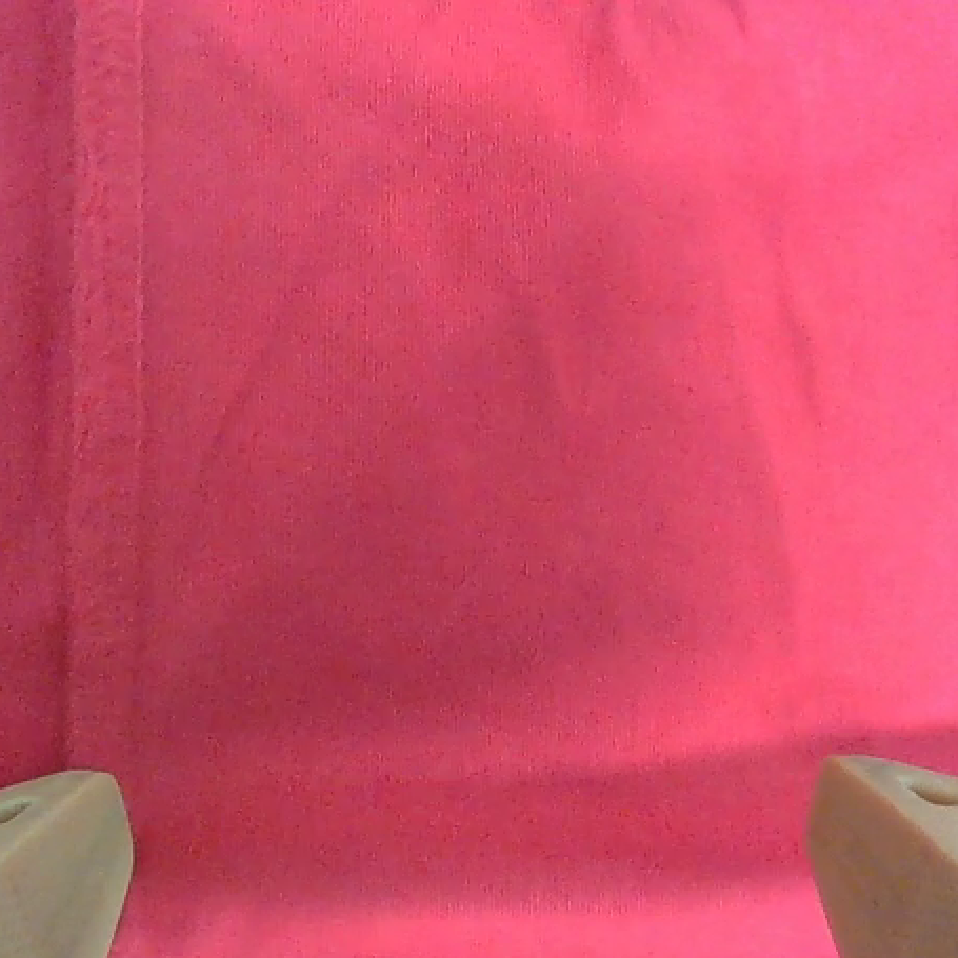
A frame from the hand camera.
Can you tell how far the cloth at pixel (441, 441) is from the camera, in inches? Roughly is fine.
4 inches
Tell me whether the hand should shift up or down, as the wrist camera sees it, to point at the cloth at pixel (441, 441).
Up
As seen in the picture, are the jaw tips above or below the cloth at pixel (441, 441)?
Below
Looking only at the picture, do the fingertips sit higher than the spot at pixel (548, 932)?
Yes
